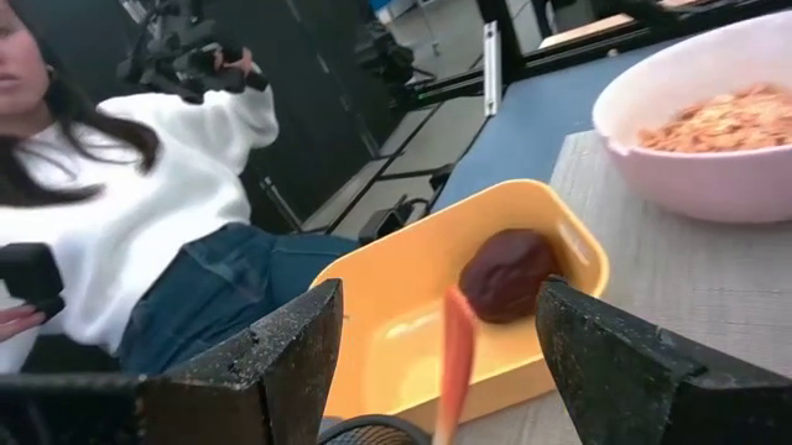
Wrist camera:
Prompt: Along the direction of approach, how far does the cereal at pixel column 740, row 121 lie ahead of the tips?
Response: 17.6 cm.

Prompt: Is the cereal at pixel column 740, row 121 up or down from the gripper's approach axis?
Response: Up.

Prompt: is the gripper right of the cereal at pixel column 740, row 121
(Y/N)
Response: N.

